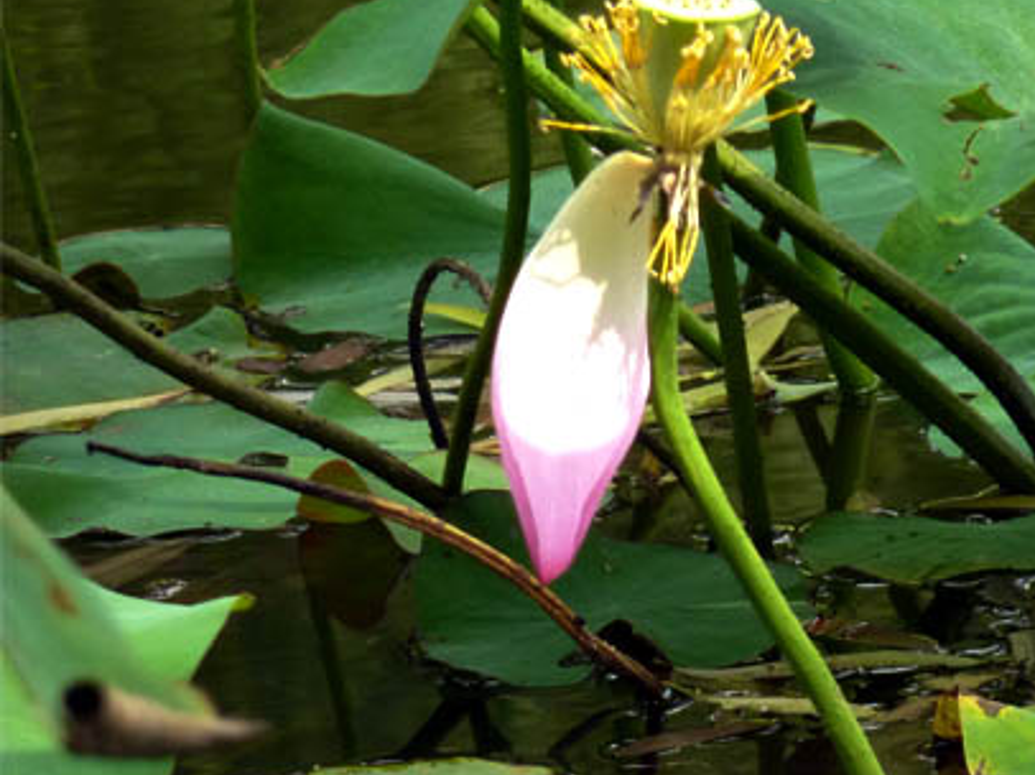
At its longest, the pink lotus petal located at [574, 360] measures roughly 9.0 centimeters.
